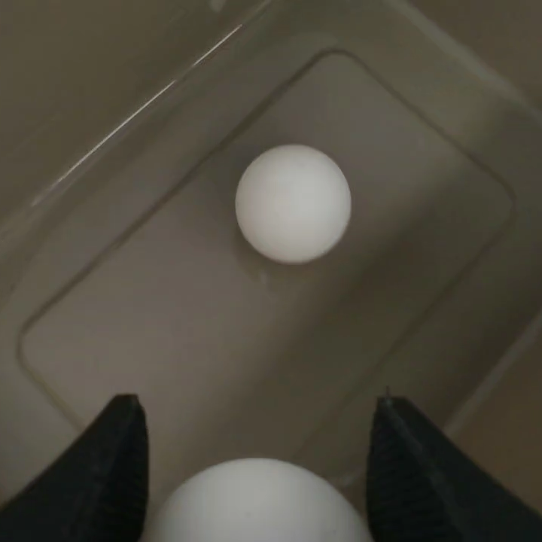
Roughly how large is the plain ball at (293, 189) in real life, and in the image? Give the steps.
True span ≈ 4.2 cm
Opposite edges: (293, 144), (293, 263)
Span in the image = 263 - 144 = 119 px
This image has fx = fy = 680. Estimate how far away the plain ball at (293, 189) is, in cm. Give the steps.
Distance = focal length * true span / span in the image = 680 * 4.2 / 119 = 24.0 cm
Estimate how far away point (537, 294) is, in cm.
26.4
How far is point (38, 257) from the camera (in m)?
0.262
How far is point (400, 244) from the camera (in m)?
0.269
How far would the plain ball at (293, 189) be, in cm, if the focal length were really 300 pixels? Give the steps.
Distance = focal length * true span / span in the image = 300 * 4.2 / 119 = 10.6 cm
